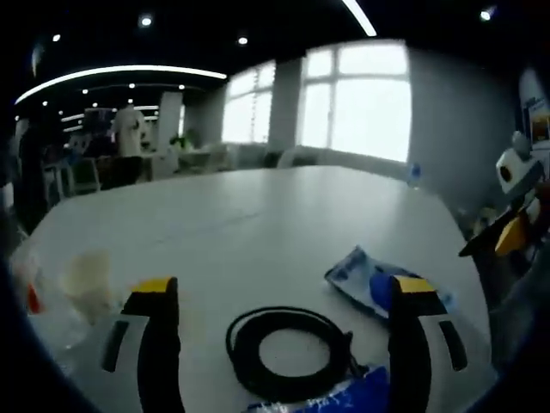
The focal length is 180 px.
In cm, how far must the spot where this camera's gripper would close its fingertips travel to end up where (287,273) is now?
13.9

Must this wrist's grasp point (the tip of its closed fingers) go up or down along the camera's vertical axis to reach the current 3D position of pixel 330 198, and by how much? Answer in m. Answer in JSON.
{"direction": "up", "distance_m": 0.065}

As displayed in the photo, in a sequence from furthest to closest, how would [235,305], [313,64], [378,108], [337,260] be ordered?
[313,64] > [378,108] > [337,260] > [235,305]

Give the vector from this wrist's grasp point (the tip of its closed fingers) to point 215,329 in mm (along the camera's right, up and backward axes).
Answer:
(-67, -81, -22)

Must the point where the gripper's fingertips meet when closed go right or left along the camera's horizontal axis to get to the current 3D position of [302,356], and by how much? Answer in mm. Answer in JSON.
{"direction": "right", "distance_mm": 22}

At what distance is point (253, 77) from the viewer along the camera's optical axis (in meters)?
3.236

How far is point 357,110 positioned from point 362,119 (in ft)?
0.479

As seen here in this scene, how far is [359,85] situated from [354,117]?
0.488 meters

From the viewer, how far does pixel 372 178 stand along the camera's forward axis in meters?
1.366

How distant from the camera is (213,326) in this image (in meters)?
0.149

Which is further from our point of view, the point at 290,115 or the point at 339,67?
the point at 290,115

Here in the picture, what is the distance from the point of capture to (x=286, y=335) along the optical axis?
0.492 ft

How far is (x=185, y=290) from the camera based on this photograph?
0.190 m

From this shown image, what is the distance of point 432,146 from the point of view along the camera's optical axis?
4.844ft

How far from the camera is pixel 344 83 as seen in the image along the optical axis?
210.5cm

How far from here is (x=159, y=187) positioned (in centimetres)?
64.0

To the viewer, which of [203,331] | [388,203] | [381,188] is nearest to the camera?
[203,331]

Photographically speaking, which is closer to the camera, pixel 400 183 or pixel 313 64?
pixel 400 183

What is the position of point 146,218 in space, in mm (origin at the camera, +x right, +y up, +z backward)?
(-334, -41, -356)

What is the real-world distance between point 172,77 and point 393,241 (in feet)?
18.382

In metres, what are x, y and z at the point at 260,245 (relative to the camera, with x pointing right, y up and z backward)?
(-0.039, -0.078, -0.320)

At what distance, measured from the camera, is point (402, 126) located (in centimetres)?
172.3

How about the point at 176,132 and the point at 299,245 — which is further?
the point at 176,132

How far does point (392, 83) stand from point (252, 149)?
2.132 m

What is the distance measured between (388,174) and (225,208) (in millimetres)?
2087

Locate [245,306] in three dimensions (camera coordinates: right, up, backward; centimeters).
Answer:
(-4.3, -12.1, -18.4)

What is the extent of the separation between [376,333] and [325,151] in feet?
8.510
